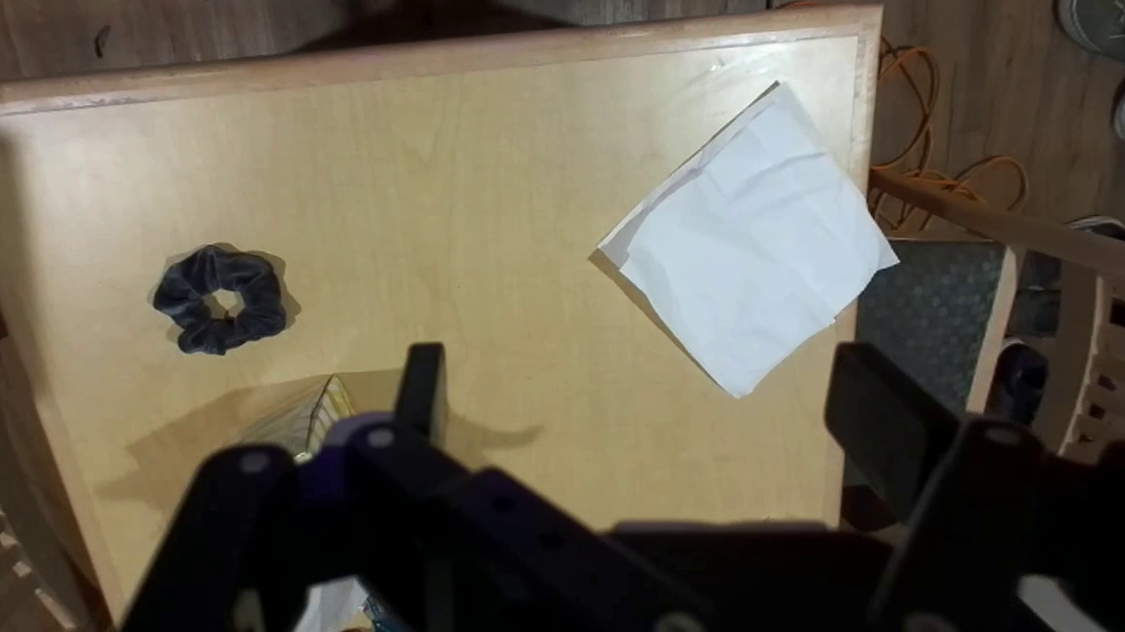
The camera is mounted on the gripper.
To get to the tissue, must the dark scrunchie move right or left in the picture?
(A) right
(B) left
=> A
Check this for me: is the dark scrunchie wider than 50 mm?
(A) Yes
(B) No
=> A
